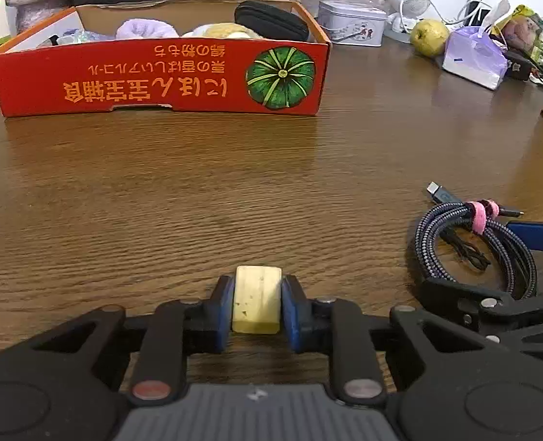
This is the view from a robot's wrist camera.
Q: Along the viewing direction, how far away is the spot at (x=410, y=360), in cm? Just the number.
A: 7.8
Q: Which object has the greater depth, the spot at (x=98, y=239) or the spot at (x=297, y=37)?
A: spot at (x=297, y=37)
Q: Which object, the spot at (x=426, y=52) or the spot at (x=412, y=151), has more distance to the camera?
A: spot at (x=426, y=52)
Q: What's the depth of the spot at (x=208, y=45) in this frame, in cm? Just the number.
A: 26.1
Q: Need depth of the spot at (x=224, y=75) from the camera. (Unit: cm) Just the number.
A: 28.2
